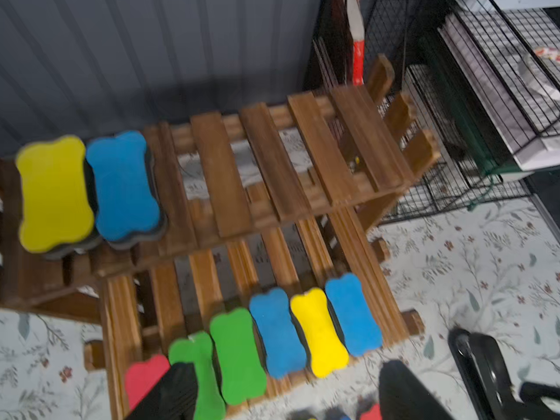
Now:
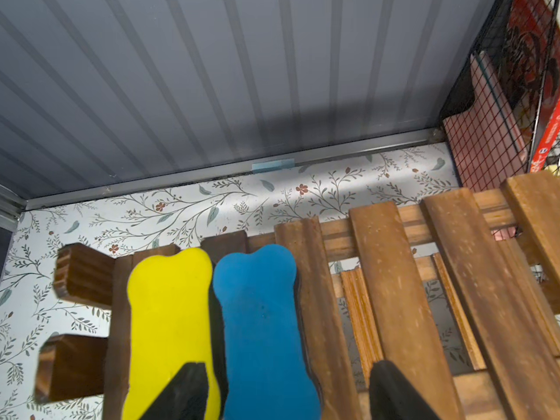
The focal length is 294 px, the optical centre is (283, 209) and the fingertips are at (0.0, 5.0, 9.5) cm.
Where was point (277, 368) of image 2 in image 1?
[133, 196]
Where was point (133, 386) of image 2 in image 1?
[27, 217]
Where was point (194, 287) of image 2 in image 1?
[70, 158]
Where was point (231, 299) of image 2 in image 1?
[100, 162]
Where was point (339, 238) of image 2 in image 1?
[185, 138]
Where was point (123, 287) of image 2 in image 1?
[12, 165]
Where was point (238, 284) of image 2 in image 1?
[104, 154]
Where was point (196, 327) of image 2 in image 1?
[74, 181]
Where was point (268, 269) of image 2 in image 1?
[126, 145]
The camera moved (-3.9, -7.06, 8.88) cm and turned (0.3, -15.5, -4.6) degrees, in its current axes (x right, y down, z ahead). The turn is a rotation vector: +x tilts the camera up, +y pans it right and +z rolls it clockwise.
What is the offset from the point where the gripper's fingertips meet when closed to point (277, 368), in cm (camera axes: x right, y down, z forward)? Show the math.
Same point in image 1: (133, 196)
Lens distortion: small
With the camera's turn undone = (133, 196) rotated by (-0.3, 15.5, 4.6) degrees = (224, 191)
Shift in y = 191 - 368 = -177 px
Pixels from centre = 191 - 209 = -18 px
Depth = (focal length * move down - pixels from centre * move ahead) / shift = (294 * (-7.06) - (-18) * 8.88) / (-177) = (-2075.64 - (-159.84)) / (-177) = -1915.8 / (-177) = 10.8 cm
Right of the camera: about -0.2 cm
Down from the camera: about 5.5 cm
Offset = (right, down, depth) - fingertips = (-0.2, 5.5, 10.8) - (0.0, 5.0, 9.5) = (-0.2, 0.5, 1.3) cm
If I closed now, would that point be between the fingertips? maybe
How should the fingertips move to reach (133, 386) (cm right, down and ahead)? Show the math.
Same point in image 1: (27, 217)
Lens distortion: small
With the camera's turn undone = (27, 217) rotated by (-0.3, 15.5, 4.6) degrees = (143, 203)
Shift in y = 203 - 386 = -183 px
Pixels from centre = 203 - 209 = -6 px
Depth = (focal length * move down - pixels from centre * move ahead) / shift = (294 * (-7.06) - (-6) * 8.88) / (-183) = (-2075.64 - (-53.28)) / (-183) = -2022.36 / (-183) = 11.1 cm
Right of the camera: about -5.7 cm
Down from the camera: about 6.3 cm
Offset = (right, down, depth) - fingertips = (-5.7, 6.3, 11.1) - (0.0, 5.0, 9.5) = (-5.7, 1.3, 1.6) cm
If I closed now, would that point be between the fingertips? no
